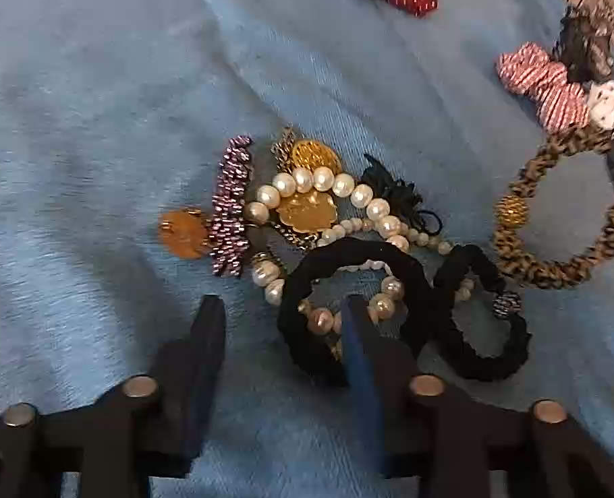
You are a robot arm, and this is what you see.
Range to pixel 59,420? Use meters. 0.067
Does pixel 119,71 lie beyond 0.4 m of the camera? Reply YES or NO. NO
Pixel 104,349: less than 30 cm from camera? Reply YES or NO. YES
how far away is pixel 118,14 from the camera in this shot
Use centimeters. 19.7
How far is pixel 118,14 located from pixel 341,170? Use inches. 6.4
